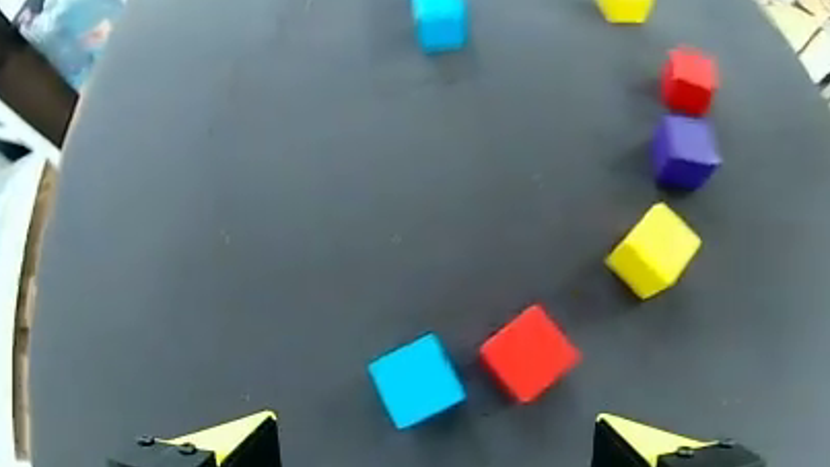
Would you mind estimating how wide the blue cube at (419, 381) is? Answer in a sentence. Edge to edge, the blue cube at (419, 381) spans 3.3 cm.
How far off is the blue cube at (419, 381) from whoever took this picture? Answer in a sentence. The z-distance from the camera to the blue cube at (419, 381) is 17.2 cm.
